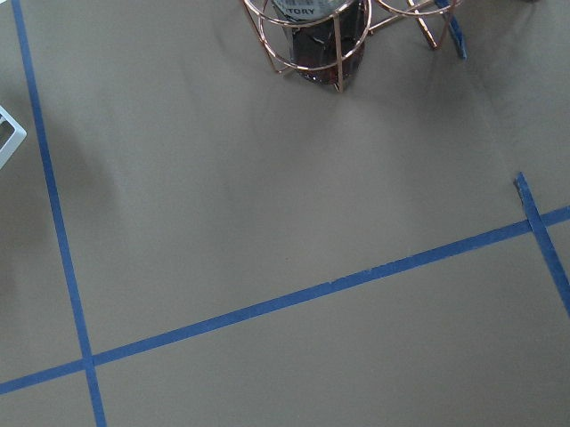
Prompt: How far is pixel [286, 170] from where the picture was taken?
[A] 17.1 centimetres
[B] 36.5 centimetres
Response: [B]

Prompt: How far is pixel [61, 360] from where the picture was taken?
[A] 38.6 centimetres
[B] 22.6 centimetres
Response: [A]

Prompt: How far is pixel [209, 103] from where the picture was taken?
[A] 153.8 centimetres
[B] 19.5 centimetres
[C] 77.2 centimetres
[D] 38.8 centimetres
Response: [D]

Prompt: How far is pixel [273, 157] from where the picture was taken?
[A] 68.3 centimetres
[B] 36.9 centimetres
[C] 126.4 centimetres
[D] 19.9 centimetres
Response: [B]

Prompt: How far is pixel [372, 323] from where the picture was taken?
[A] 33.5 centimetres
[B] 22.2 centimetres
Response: [A]

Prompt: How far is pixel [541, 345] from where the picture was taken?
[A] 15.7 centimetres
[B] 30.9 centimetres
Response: [B]

